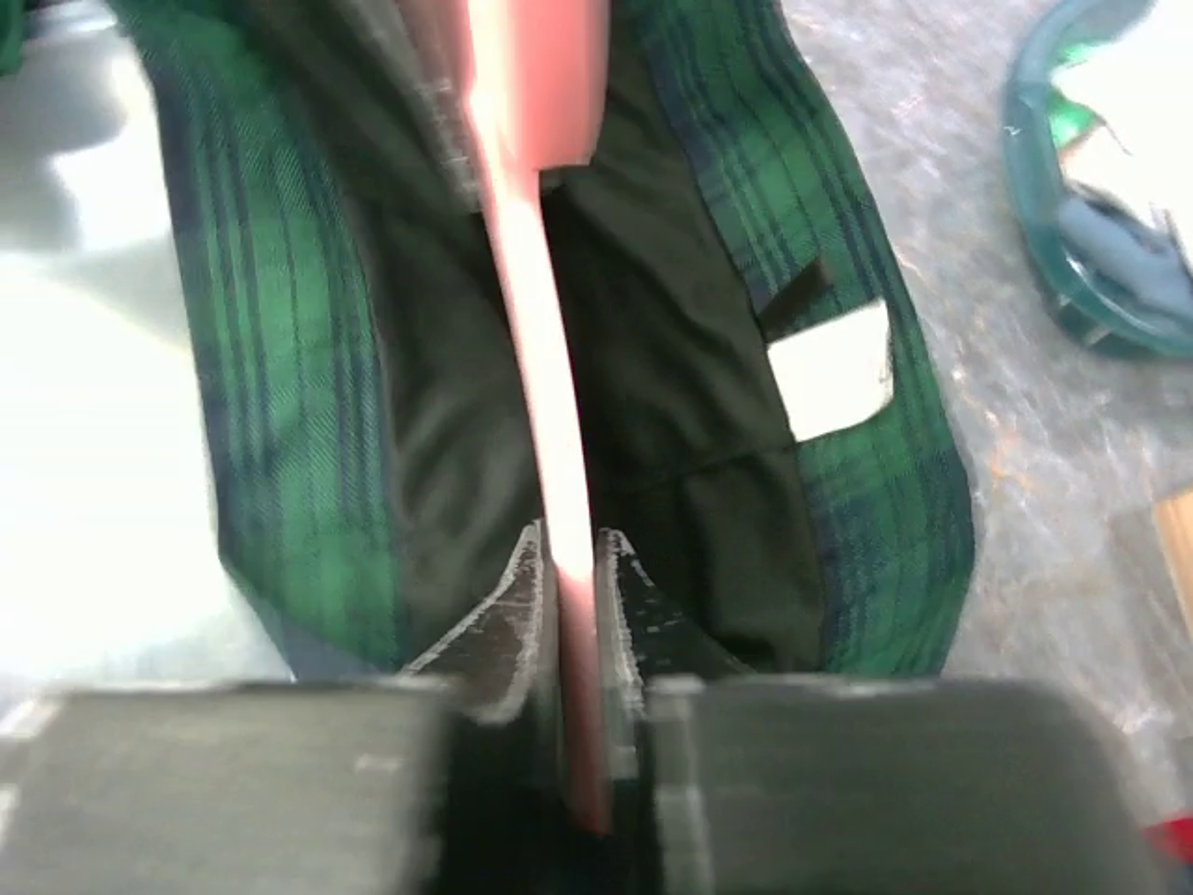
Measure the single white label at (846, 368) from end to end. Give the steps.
True size ≈ 3.3 cm
Edge pixels: (780, 391), (890, 354)
Apparent size = √((890 - 780)² + (391 - 354)²) = 116 px
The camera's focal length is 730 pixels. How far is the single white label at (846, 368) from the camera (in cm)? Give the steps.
Depth = focal length · true size / apparent size = 730 · 3.3 / 116 = 20.8 cm
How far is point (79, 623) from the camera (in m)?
0.48
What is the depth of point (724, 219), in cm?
23.2
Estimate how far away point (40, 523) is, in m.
0.51
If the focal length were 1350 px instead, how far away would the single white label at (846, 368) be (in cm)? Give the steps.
Depth = focal length · true size / apparent size = 1350 · 3.3 / 116 = 38.4 cm
